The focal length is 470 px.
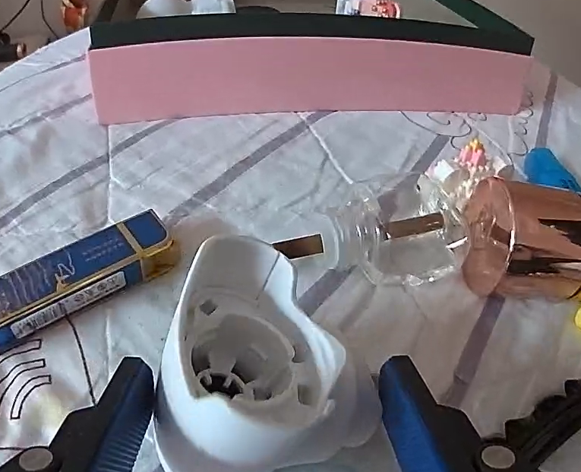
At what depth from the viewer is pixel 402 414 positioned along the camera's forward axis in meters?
0.095

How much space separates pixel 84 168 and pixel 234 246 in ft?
0.439

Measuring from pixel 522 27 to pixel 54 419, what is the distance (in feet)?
6.578

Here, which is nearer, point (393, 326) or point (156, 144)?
point (393, 326)

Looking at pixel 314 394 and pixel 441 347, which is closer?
pixel 314 394

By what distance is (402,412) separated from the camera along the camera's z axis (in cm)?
9.5

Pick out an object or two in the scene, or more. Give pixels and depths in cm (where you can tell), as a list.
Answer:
- clear bottle (395, 240)
- black hair clip (577, 407): 12.0 cm
- blue pack (68, 282): 14.4 cm

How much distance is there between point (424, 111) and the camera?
28.7cm

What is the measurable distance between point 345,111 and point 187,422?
0.220m

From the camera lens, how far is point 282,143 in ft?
0.787

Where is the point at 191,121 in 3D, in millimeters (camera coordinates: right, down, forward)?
(-54, -63, 248)

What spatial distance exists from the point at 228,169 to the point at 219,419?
0.145 meters

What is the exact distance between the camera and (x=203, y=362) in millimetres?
111

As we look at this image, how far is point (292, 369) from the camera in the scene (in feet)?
0.355

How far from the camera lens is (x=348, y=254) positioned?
16.5 centimetres

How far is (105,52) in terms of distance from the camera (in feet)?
0.716

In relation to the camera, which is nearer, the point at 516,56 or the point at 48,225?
the point at 48,225

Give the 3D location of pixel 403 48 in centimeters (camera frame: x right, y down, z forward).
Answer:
(6.8, -11.0, 25.5)
